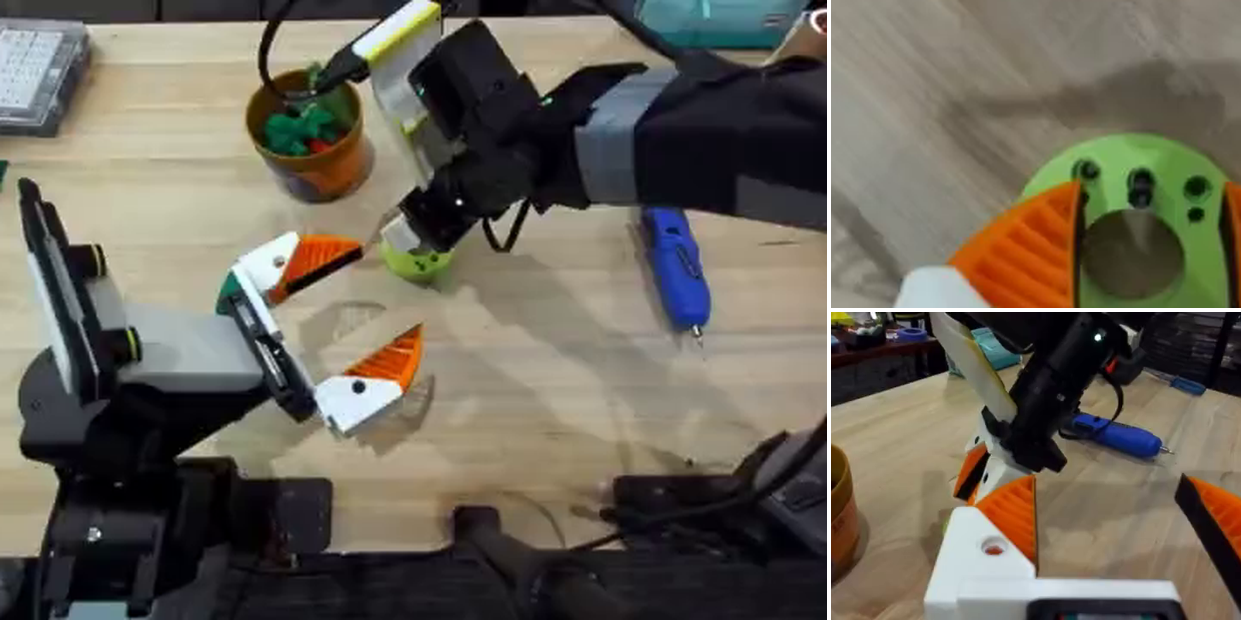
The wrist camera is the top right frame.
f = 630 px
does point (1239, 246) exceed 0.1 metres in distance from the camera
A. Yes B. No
A
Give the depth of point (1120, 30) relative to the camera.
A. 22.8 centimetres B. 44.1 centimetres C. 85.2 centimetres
A
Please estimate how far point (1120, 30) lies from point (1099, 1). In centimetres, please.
1.3 centimetres
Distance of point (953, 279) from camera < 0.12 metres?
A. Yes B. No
B
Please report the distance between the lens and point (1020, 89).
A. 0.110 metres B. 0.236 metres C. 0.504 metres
B
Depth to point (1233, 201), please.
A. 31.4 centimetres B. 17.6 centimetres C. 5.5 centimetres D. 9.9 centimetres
B
